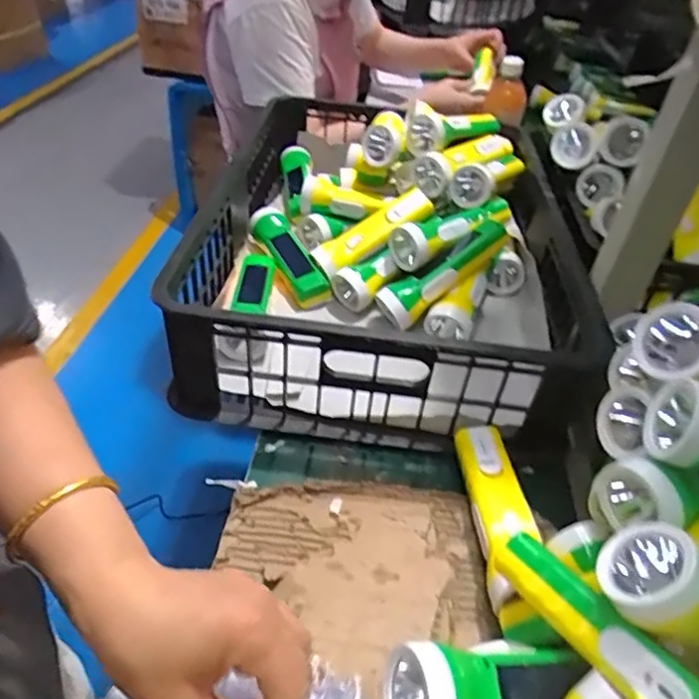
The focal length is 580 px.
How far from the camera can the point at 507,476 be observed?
1.567ft

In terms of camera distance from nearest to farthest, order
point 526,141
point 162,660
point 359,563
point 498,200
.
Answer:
point 162,660 < point 359,563 < point 498,200 < point 526,141

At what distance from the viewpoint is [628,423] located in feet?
1.375

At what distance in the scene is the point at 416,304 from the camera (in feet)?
2.140

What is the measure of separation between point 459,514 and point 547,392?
147 mm

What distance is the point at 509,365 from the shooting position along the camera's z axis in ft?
1.583

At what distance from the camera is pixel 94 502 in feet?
1.012

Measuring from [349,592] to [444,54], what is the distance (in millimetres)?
1058

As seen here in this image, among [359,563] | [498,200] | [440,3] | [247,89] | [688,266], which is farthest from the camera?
[440,3]

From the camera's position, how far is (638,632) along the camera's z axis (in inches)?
12.15

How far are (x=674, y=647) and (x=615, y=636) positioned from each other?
30 millimetres

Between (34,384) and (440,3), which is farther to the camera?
(440,3)

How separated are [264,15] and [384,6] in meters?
0.608

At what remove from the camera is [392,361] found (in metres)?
0.492

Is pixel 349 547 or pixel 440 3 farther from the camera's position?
pixel 440 3

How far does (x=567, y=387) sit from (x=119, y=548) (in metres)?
0.395

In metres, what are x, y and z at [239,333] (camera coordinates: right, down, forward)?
(-0.093, -0.014, 0.486)

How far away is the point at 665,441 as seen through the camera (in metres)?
0.360

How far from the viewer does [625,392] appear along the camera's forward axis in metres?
0.419

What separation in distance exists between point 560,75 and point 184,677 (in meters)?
1.623

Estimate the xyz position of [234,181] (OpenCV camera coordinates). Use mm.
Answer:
(-151, -222, 758)

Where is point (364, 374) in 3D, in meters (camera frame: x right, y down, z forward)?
(0.014, 0.022, 0.506)

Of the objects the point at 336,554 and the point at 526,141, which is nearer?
the point at 336,554
